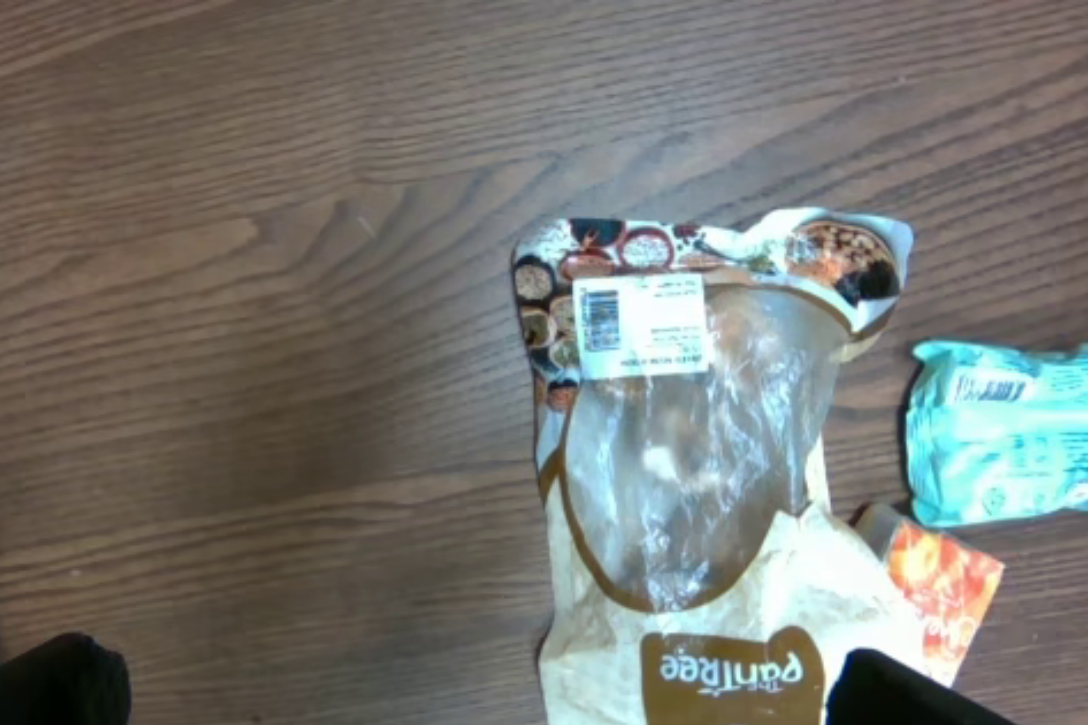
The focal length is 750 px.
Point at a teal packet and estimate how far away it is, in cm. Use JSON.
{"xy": [1010, 456], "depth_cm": 29.5}
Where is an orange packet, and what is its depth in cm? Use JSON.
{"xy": [944, 574], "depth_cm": 29.4}
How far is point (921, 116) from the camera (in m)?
0.31
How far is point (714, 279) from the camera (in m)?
0.28
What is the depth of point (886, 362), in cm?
31.6
